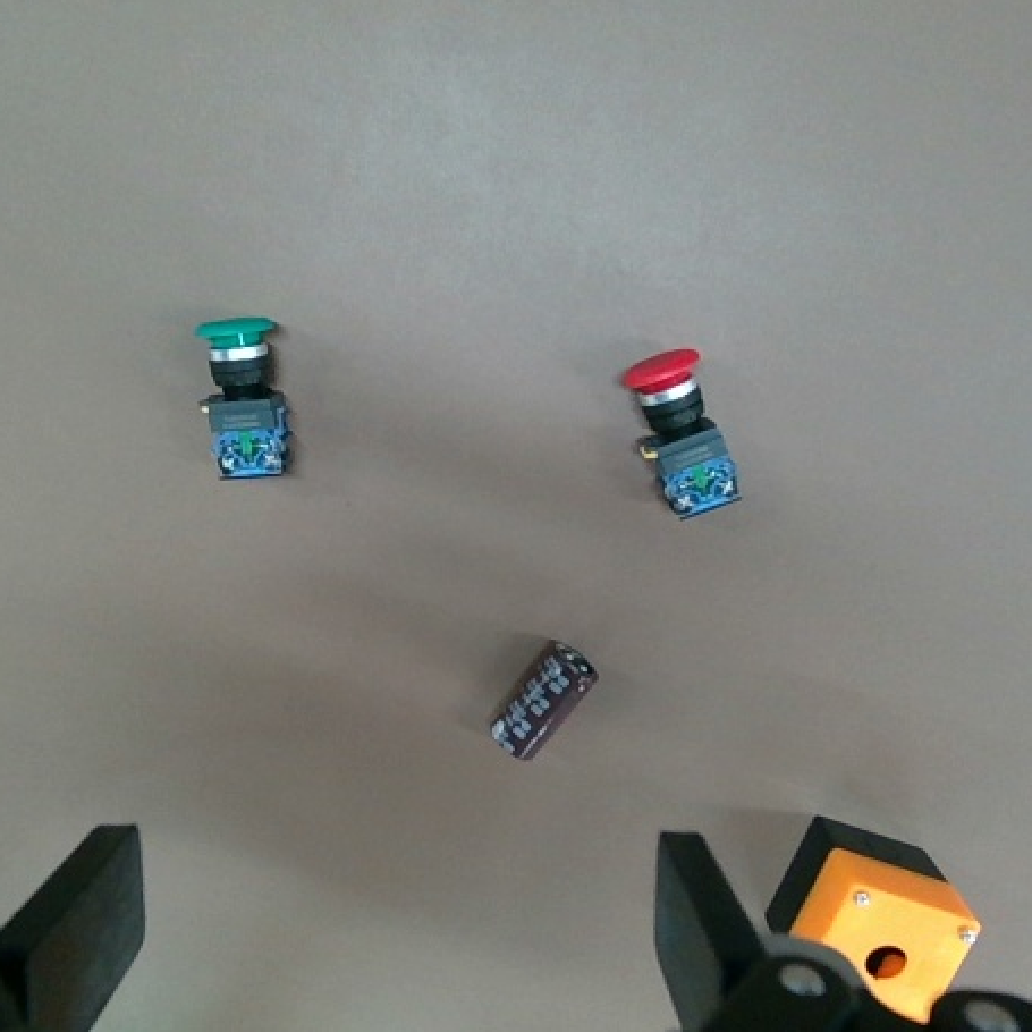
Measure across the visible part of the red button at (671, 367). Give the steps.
Actual size ≈ 3.6 cm
Opposite edges: (629, 386), (699, 355)
Size in the image = √((699 − 629)² + (386 − 355)²) = 77 px
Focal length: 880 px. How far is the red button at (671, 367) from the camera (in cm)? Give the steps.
Distance = focal length × actual size / size in the image = 880 × 3.6 / 77 = 41.1 cm
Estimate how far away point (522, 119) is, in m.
0.419
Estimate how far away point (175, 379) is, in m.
0.463
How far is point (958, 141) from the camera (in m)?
0.410
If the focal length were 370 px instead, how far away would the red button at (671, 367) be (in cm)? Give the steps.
Distance = focal length × actual size / size in the image = 370 × 3.6 / 77 = 17.3 cm
